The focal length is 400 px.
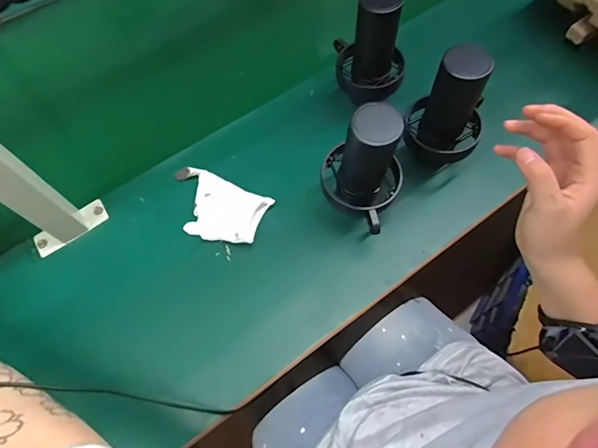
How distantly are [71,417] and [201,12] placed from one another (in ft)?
3.710

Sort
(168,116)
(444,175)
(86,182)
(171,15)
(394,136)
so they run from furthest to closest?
1. (168,116)
2. (171,15)
3. (86,182)
4. (444,175)
5. (394,136)

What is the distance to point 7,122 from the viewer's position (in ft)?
2.677

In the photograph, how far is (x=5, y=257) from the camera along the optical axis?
21.28 inches

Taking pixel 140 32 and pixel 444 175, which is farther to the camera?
pixel 140 32

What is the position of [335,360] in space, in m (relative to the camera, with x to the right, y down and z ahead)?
(0.055, 0.209, 0.633)

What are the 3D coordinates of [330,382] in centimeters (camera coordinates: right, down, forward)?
(4.6, 22.8, 59.2)

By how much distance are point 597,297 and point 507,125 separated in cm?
17.3

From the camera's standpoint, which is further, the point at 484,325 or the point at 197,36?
the point at 197,36

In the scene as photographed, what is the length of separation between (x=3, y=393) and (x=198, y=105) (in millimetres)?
1177

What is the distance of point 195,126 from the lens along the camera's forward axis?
1.429 meters

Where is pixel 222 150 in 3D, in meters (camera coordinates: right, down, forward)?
(-0.116, -0.113, 0.600)

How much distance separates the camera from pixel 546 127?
1.110 feet

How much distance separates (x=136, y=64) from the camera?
126.3 cm

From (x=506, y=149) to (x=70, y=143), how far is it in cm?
98.5

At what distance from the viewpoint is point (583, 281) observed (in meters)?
0.363

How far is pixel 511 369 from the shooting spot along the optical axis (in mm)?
532

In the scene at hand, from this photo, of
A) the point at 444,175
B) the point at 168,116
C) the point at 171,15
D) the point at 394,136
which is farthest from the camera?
the point at 168,116

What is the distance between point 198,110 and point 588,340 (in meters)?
1.306

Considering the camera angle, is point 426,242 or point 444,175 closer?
point 444,175

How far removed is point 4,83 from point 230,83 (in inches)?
26.25

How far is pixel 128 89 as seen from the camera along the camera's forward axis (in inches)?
51.91

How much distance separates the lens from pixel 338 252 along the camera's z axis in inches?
24.06
